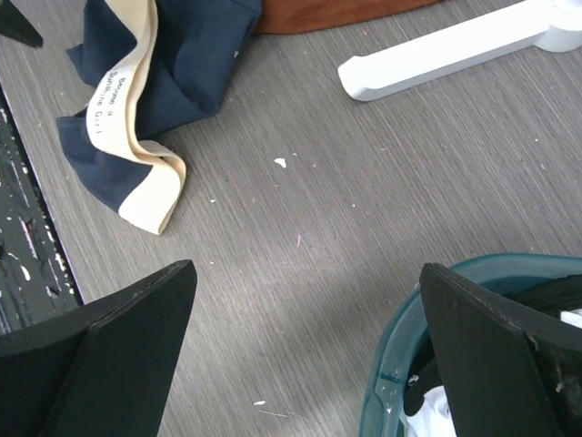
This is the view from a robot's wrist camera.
The rust cloth at (284, 20) is staying where it is; to get the teal basket at (508, 272) there, must it go farther from the camera or closer to it?
Answer: farther
Keeping the teal basket at (508, 272) where it is, which way must the rust cloth at (284, 20) be moved to reach it, right or left?
Answer: right
in the picture, is the rust cloth at (284, 20) down or up relative to the teal basket at (508, 272)?
Answer: up
